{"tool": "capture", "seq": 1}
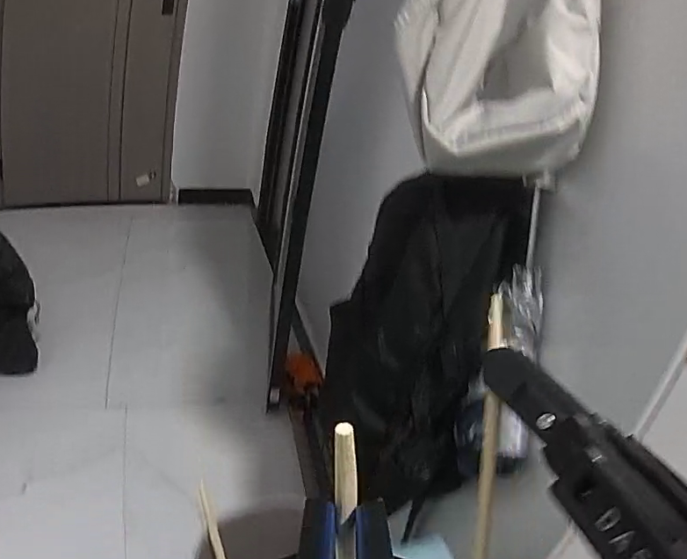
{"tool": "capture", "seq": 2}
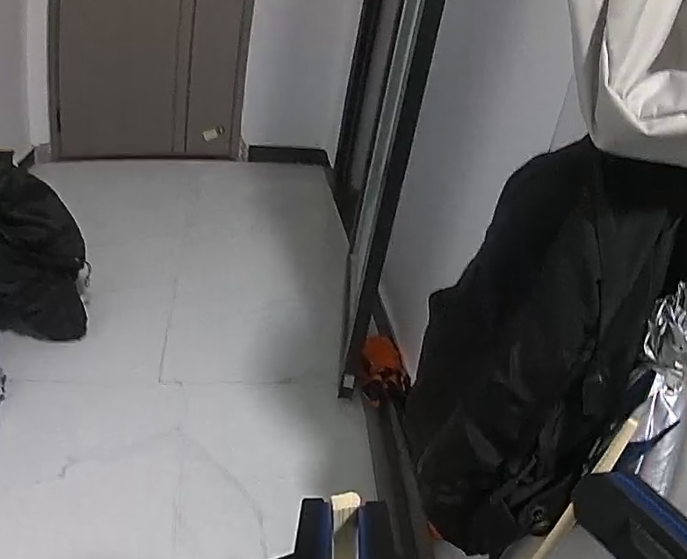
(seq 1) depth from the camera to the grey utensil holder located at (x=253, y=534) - 304 millimeters.
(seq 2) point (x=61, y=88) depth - 2050 millimeters.
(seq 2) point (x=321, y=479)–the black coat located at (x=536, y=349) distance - 680 millimeters.
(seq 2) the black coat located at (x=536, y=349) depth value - 410 millimeters.
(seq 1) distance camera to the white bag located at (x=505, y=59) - 510 millimeters.
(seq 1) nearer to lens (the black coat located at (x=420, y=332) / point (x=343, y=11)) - The black coat located at (x=420, y=332).
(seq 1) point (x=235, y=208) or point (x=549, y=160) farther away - Point (x=235, y=208).
